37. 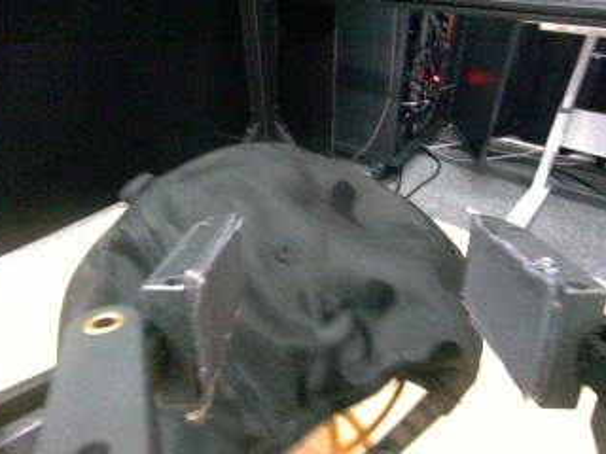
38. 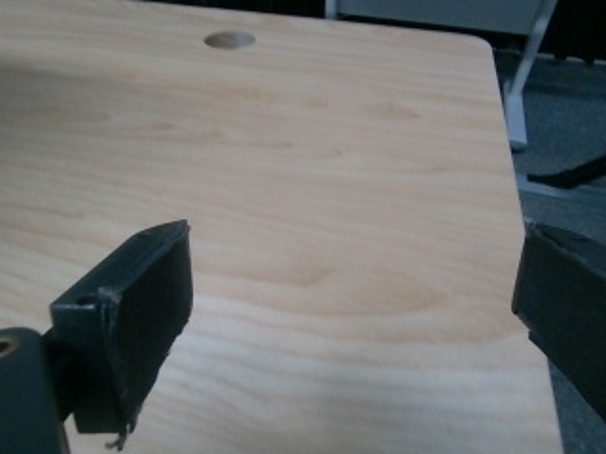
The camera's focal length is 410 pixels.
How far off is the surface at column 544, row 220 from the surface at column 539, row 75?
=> Roughly 1.01 m
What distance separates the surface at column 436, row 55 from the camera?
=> Roughly 0.38 m
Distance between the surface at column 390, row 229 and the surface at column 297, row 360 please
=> Roughly 0.09 m
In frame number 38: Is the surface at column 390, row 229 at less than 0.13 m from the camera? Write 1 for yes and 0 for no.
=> 0
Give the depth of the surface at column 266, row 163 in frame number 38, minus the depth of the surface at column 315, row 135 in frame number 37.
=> -1.43 m
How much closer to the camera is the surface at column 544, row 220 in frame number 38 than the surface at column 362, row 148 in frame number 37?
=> 0.62 m
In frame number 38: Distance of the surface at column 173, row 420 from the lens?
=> Roughly 0.14 m
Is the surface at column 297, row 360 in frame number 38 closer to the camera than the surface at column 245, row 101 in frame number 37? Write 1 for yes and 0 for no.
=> 1
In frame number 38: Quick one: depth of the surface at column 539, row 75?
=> Roughly 1.76 m
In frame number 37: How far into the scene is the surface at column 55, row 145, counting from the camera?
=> Roughly 1.19 m
